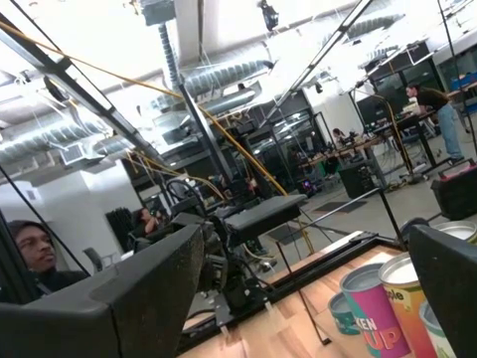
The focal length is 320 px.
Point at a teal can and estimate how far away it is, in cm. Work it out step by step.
Position in the image: (344, 322)
Edges: (334, 295), (350, 334)
Span in the image = √((350 − 334)² + (334 − 295)²) = 42 px
Actual span ≈ 5.6 cm
Distance = focal length × actual span / span in the image = 320 × 5.6 / 42 = 42.7 cm
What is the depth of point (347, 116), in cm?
494.0
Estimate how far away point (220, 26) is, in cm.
380.7
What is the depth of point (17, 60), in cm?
315.7
